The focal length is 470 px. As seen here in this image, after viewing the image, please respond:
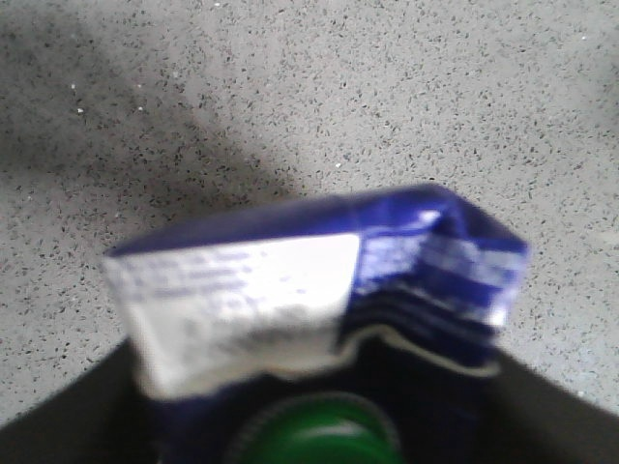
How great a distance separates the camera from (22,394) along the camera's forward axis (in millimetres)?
261

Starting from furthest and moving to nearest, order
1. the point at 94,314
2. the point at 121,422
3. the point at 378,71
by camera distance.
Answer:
the point at 378,71, the point at 94,314, the point at 121,422

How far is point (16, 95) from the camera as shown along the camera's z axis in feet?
0.890

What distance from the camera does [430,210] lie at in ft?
0.282

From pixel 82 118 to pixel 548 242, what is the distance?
0.290 m

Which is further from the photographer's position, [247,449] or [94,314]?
[94,314]

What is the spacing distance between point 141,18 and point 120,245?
0.438 feet

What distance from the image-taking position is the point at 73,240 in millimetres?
269

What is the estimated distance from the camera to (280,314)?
0.082 meters

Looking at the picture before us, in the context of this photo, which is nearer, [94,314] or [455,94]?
[94,314]

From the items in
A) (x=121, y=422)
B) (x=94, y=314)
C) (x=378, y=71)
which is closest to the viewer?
(x=121, y=422)

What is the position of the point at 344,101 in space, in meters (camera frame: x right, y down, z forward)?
(0.021, -0.067, 0.292)

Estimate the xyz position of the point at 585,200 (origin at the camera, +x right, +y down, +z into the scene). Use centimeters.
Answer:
(17.4, -0.6, 30.2)

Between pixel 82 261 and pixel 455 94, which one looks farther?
pixel 455 94

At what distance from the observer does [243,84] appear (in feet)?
0.938

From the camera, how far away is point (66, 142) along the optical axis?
0.893 feet

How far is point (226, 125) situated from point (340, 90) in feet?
0.240

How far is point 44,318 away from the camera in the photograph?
26.5cm

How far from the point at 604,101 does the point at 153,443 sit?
1.094 ft

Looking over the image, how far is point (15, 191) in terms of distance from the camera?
0.268 m

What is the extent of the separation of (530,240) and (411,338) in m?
0.244

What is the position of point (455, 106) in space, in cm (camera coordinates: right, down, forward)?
(9.1, -6.5, 29.9)

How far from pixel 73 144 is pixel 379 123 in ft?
0.591
